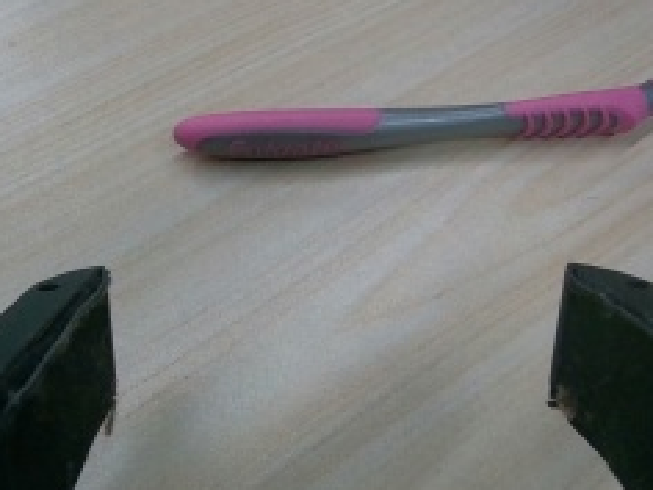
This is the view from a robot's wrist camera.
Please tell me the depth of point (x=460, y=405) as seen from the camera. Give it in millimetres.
The camera is 125mm from point (x=460, y=405).
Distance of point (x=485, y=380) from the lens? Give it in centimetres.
Estimated at 12.8cm.
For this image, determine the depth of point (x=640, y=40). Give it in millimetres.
Around 182mm.
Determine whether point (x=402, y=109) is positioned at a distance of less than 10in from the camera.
Yep.
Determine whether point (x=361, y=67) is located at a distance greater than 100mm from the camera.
Yep.
